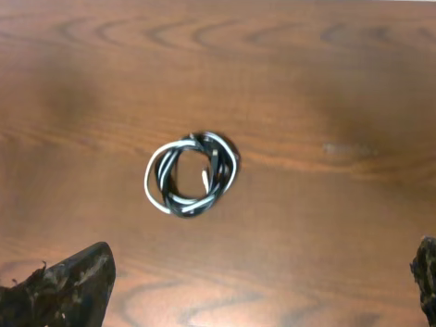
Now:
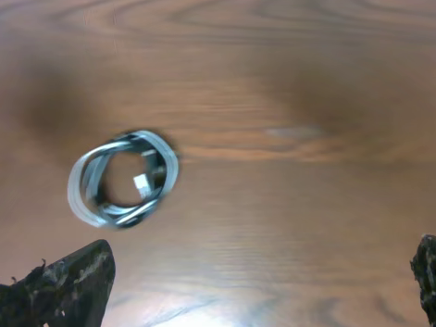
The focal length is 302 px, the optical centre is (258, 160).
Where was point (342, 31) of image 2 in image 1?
[402, 60]
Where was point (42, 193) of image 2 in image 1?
[118, 178]
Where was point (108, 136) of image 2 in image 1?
[182, 135]
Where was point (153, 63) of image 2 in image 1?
[225, 76]
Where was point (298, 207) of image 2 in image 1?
[347, 220]
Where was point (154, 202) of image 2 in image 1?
[212, 198]
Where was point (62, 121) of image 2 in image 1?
[142, 119]
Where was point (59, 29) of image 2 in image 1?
[149, 42]
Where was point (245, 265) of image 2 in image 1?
[291, 268]
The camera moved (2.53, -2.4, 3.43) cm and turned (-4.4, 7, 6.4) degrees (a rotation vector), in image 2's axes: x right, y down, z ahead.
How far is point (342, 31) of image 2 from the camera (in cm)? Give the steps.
Same point in image 1: (402, 60)
Lens distortion: small
Without the rotation = (402, 60) rotated by (4.4, -7, -6.4) degrees = (350, 26)
Disparity in x = 350 - 342 = 8 px, too small to triangulate
Depth: about 48.1 cm
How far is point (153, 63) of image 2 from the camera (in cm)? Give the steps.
Same point in image 1: (225, 76)
Lens distortion: small
Without the rotation = (225, 76) rotated by (4.4, -7, -6.4) degrees = (175, 55)
Disparity in x = 175 - 153 = 22 px
Pixels from centre = 175 - 258 = -83 px
Depth = (focal length * move right - pixels from centre * move ahead) / disparity = (302 * 2.53 - (-83) * 3.43) / 22 = (764.06 - (-284.69)) / 22 = 1048.75 / 22 = 47.7 cm
